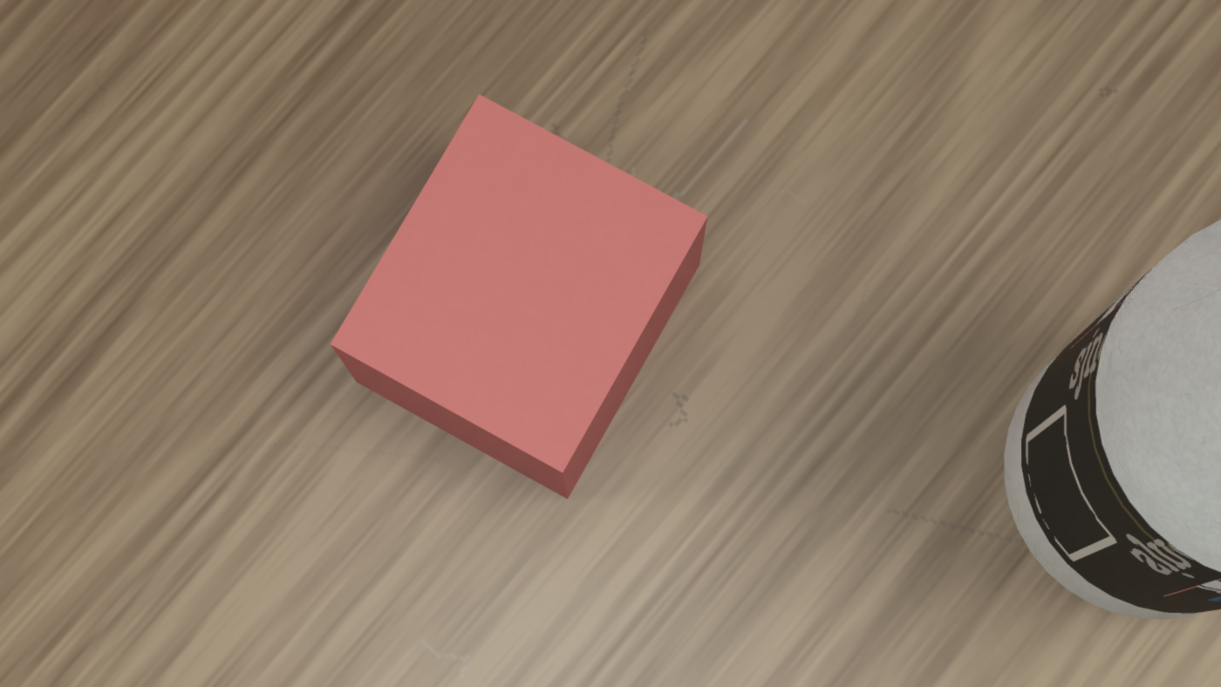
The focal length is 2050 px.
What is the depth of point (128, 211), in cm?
34.2
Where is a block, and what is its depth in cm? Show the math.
Location: (521, 295)
Edge pixels: (444, 430), (597, 158)
Apparent size = √((597 - 444)² + (430 - 158)²) = 312 px
Real size ≈ 5.0 cm
Distance from the camera = focal length × real size / apparent size = 2050 × 5.0 / 312 = 32.9 cm
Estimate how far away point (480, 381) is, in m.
0.304
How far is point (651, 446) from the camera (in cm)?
33.4
